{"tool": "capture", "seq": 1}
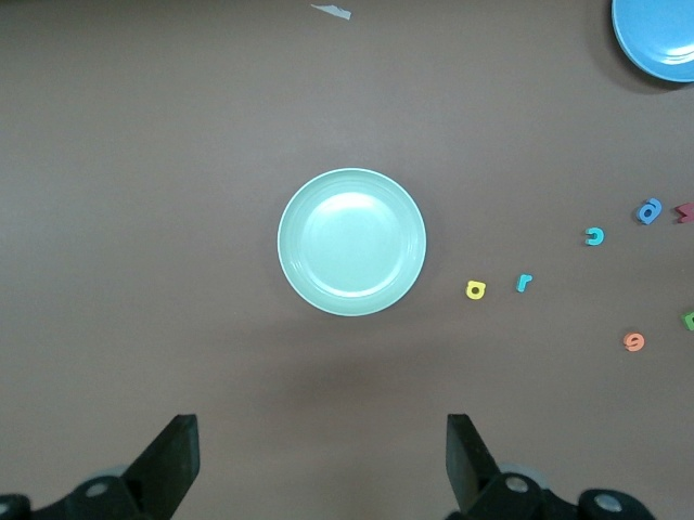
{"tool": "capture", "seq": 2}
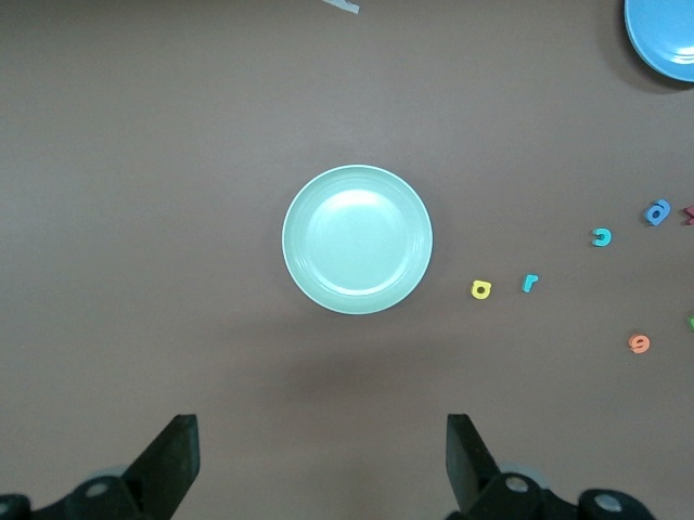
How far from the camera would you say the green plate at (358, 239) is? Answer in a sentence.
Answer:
Its depth is about 570 millimeters.
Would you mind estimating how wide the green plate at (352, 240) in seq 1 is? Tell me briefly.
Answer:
Something like 199 millimeters.
